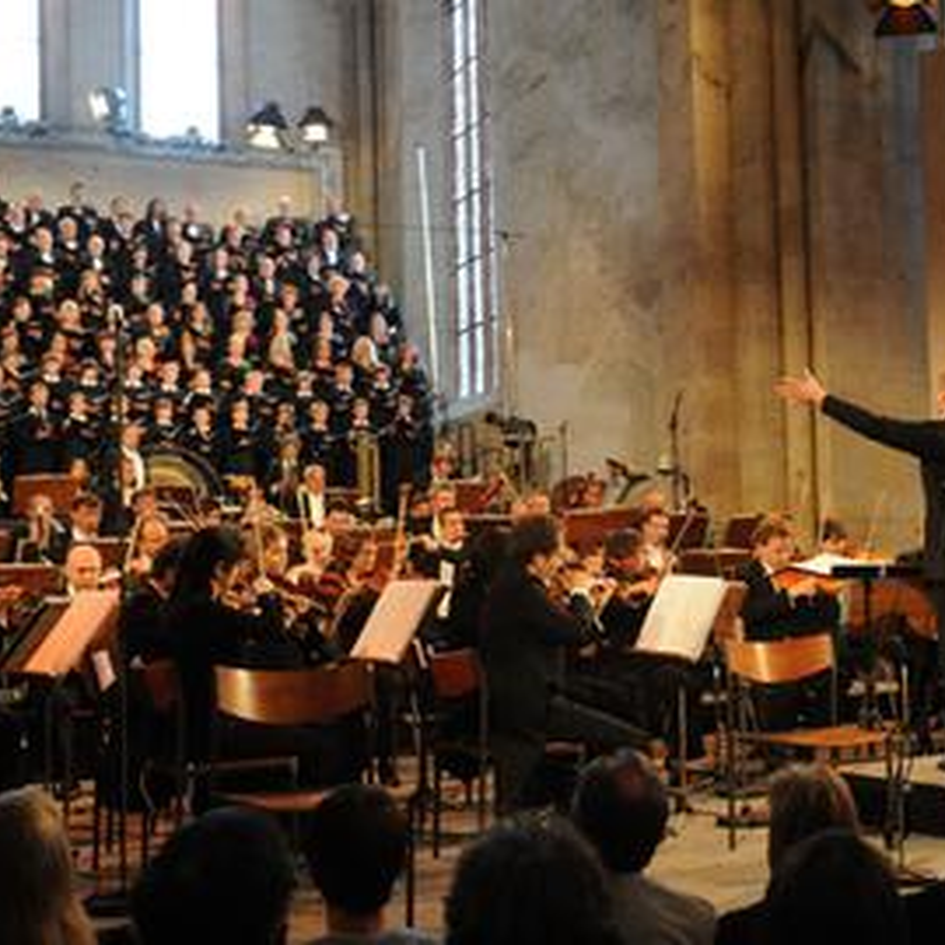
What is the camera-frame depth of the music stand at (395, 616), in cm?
713.5
